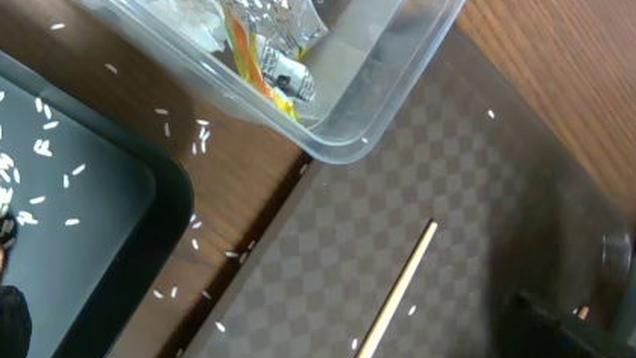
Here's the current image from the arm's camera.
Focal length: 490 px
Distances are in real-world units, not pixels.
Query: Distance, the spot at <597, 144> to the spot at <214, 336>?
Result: Roughly 33.5 centimeters in a straight line.
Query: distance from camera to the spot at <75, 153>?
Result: Around 22.6 centimeters.
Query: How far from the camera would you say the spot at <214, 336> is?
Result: It's 27.6 centimeters away.
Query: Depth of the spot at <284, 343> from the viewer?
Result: It's about 29.8 centimeters away.
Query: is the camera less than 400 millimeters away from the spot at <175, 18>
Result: Yep.
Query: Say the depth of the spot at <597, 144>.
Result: Roughly 41.8 centimeters.
